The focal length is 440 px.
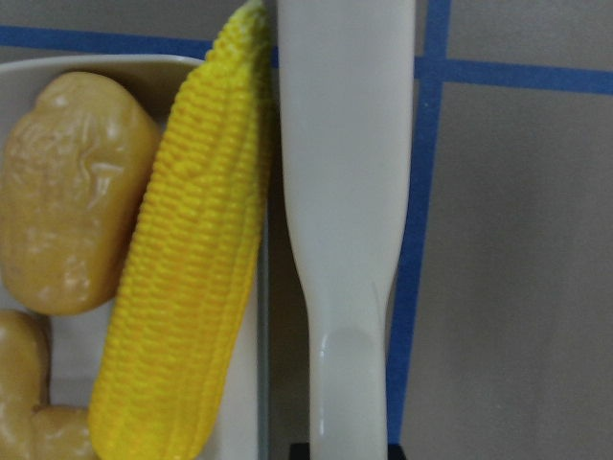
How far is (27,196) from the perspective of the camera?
153mm

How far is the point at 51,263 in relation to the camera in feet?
0.51

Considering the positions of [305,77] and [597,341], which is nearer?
[305,77]

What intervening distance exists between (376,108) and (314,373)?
0.252 ft

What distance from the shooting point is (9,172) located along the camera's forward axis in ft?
0.51

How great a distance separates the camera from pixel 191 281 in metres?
0.15

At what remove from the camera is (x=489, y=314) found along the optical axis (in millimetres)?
191

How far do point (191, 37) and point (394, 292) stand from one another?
0.15 m

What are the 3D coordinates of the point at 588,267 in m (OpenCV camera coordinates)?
(0.118, 0.017, 0.186)

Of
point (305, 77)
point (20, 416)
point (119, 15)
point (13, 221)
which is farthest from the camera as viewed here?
point (119, 15)

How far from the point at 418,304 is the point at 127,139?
13.5cm

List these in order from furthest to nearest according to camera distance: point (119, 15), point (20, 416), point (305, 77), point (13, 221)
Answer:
1. point (119, 15)
2. point (20, 416)
3. point (13, 221)
4. point (305, 77)

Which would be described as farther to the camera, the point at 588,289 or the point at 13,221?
the point at 588,289

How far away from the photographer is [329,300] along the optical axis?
12.7cm

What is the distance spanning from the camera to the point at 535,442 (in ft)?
0.62

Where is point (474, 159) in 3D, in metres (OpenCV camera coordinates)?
(0.072, -0.030, 0.191)

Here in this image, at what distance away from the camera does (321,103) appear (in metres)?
0.12

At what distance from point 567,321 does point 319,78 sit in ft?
0.49

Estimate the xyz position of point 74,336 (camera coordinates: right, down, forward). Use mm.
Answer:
(-108, 50, 204)

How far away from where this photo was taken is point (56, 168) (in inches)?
5.96

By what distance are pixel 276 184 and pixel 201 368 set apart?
3.04 inches

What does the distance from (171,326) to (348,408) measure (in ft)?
0.22

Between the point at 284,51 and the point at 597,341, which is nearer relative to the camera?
the point at 284,51
